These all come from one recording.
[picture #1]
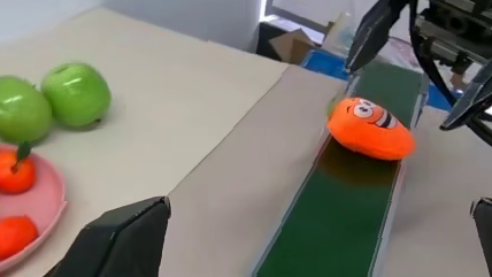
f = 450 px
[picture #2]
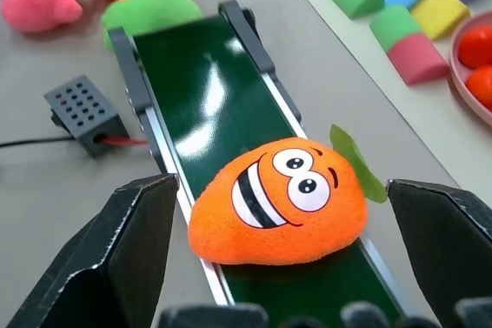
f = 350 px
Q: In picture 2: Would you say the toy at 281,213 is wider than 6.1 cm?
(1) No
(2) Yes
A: 2
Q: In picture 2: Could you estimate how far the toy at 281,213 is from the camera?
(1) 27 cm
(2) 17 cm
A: 2
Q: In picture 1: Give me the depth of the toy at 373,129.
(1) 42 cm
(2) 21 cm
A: 1
